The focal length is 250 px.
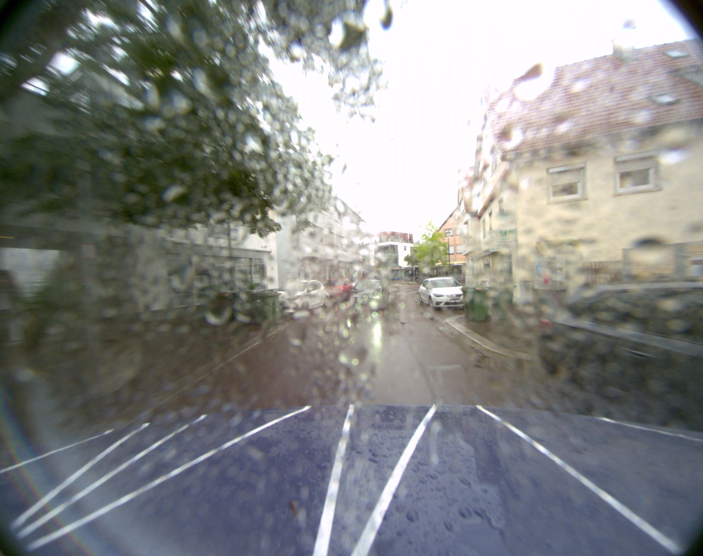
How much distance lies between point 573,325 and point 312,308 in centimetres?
954

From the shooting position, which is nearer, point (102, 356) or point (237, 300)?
point (102, 356)

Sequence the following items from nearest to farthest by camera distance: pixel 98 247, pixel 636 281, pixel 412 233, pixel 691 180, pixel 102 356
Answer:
1. pixel 102 356
2. pixel 636 281
3. pixel 691 180
4. pixel 98 247
5. pixel 412 233

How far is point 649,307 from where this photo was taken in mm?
2126

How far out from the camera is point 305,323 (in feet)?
30.0

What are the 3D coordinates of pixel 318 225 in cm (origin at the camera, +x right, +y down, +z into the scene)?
(-281, -452, 2014)

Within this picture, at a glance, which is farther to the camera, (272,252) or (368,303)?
(272,252)

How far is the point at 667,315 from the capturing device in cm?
193

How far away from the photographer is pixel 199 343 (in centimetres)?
640

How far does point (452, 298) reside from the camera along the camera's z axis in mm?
10421

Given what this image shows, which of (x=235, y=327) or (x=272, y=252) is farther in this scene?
(x=272, y=252)

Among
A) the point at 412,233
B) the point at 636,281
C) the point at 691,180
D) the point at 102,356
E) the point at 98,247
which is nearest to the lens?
the point at 102,356

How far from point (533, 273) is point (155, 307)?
1435 cm

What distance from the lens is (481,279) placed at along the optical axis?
20.1 m

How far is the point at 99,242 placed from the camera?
28.1ft

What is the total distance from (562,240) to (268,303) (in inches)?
419

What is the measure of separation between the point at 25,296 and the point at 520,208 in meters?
12.2

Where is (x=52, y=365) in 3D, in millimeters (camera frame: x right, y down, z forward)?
(-4651, 1307, 3820)

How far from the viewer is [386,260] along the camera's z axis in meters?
58.8

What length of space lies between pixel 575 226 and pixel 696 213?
2998 millimetres

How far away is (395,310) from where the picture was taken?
12273mm

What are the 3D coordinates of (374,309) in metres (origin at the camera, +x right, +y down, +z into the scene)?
(1.10, 1.49, 12.84)

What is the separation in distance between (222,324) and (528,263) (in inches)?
447
